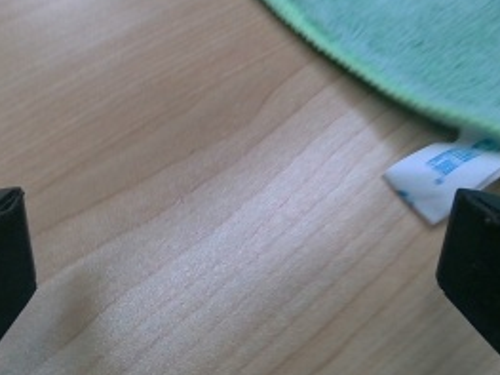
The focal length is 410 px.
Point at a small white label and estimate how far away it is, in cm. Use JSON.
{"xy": [464, 164], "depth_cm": 11.6}
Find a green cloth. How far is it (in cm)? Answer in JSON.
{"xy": [481, 50], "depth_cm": 14.6}
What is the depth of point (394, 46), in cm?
14.7
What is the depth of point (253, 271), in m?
0.113
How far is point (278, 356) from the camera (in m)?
0.103
